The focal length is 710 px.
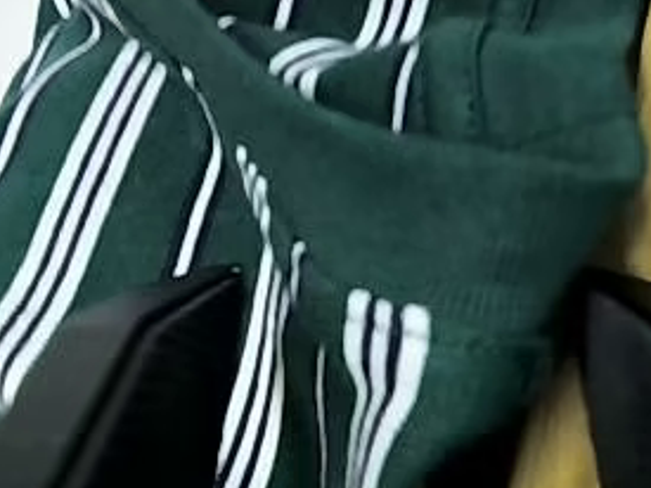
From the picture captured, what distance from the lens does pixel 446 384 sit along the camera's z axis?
3.48 inches

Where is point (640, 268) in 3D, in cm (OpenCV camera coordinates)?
(4.0, 0.3, 8.9)

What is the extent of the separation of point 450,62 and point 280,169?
0.101 feet

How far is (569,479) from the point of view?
0.09m

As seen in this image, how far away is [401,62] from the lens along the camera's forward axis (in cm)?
11.5

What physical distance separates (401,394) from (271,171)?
4.2 centimetres

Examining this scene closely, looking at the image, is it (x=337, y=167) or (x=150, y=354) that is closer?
(x=150, y=354)

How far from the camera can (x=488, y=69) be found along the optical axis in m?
0.10

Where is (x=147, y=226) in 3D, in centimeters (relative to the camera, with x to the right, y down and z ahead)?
(-3.8, -0.4, 15.9)

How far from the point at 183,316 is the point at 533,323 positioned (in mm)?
42

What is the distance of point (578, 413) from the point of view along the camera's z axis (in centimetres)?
9.1

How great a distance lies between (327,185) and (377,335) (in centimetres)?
2.3

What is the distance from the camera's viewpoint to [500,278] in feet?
0.29

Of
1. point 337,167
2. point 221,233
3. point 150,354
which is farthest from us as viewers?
point 221,233

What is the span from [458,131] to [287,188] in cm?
2.7

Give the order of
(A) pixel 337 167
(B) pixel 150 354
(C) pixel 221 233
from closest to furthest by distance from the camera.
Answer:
(B) pixel 150 354
(A) pixel 337 167
(C) pixel 221 233

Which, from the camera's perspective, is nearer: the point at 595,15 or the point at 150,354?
the point at 150,354

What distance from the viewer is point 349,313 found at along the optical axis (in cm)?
9.7

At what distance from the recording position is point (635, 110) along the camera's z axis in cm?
9.7

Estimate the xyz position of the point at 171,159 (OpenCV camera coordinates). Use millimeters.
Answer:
(-33, -18, 159)

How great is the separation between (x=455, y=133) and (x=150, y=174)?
8.2cm

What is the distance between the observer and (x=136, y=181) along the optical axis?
0.532ft
